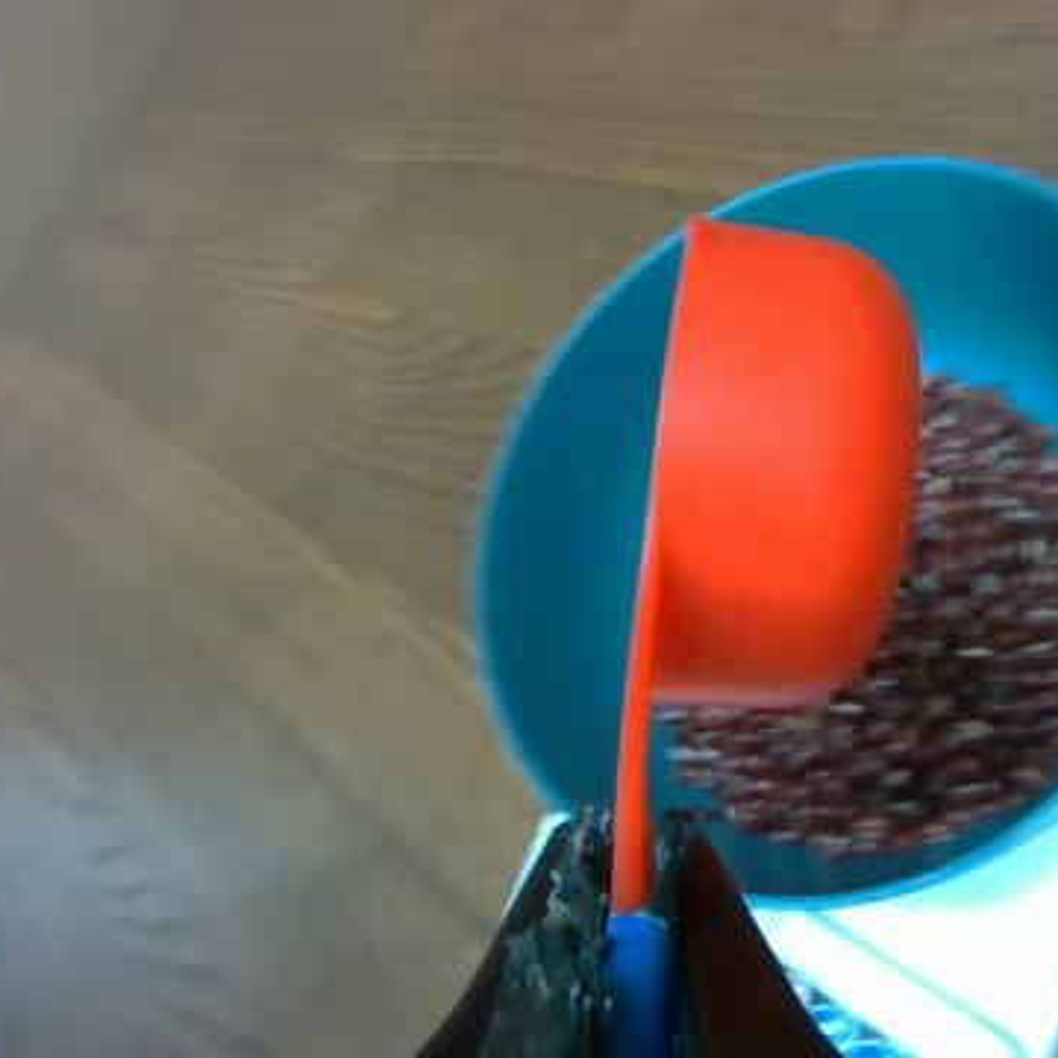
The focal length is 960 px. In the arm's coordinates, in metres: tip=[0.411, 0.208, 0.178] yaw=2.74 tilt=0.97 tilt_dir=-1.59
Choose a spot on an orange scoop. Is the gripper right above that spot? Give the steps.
Orange scoop: pixel (786, 459)
Spot straight below the gripper: (987, 936)
Offset right in the picture ≈ 0.021 m (measured parallel to the ground, though from here the point appears left of the landing spot)
Offset up in the picture ≈ 0.035 m
Picture right, in the arm's axes = (cos(yaw), sin(yaw)) = (cos(2.74), sin(2.74)) = (-0.920, 0.391)
Picture up, in the arm's axes = (-sin(yaw), cos(yaw)) = (-0.391, -0.920)
Move = offset right × picture right + offset up × picture up = 0.021 × (-0.920, 0.391) + 0.035 × (-0.391, -0.920) = (-0.033, -0.024) m
Goal = tip + move = (0.411, 0.208) + (-0.033, -0.024) = (0.378, 0.184) m
Length of the move = √((-0.033)² + (-0.024)²) = 0.041 m
Lined up (within 0.02 m)? 0.041 ≥ 0.02, so no
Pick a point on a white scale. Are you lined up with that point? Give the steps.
White scale: pixel (889, 956)
Spot straight below the gripper: (987, 936)
Offset right in the picture ≈ -0.024 m
Offset up in the picture ≈ -0.004 m
Picture right, in the arm's axes = (cos(yaw), sin(yaw)) = (cos(2.74), sin(2.74)) = (-0.920, 0.391)
Picture up, in the arm's axes = (-sin(yaw), cos(yaw)) = (-0.391, -0.920)
Move = offset right × picture right + offset up × picture up = -0.024 × (-0.920, 0.391) + (-0.004) × (-0.391, -0.920) = (0.024, -0.006) m
Goal = tip + move = (0.411, 0.208) + (0.024, -0.006) = (0.435, 0.202) m
Length of the move = √(0.024² + (-0.006)²) = 0.025 m
Lined up (within 0.02 m)? 0.025 ≥ 0.02, so no
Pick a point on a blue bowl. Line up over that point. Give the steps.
Blue bowl: pixel (1053, 312)
Spot straight below the gripper: (987, 936)
Offset right in the picture ≈ 0.042 m
Offset up in the picture ≈ 0.133 m
Picture right, in the arm's axes = (cos(yaw), sin(yaw)) = (cos(2.74), sin(2.74)) = (-0.920, 0.391)
Picture up, in the arm's axes = (-sin(yaw), cos(yaw)) = (-0.391, -0.920)
Move = offset right × picture right + offset up × picture up = 0.042 × (-0.920, 0.391) + 0.133 × (-0.391, -0.920) = (-0.091, -0.106) m
Goal = tip + move = (0.411, 0.208) + (-0.091, -0.106) = (0.320, 0.102) m
Length of the move = √((-0.091)² + (-0.106)²) = 0.140 m
Lined up already (within 0.02 m)? 0.140 ≥ 0.02, so no
